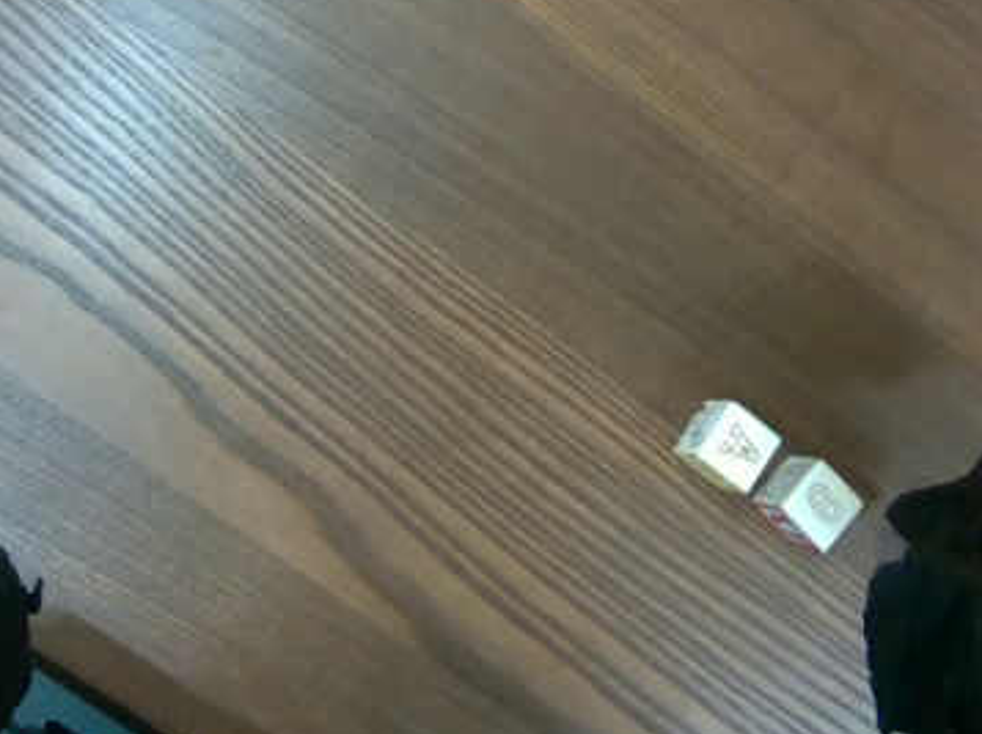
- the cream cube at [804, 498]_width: 4 centimetres
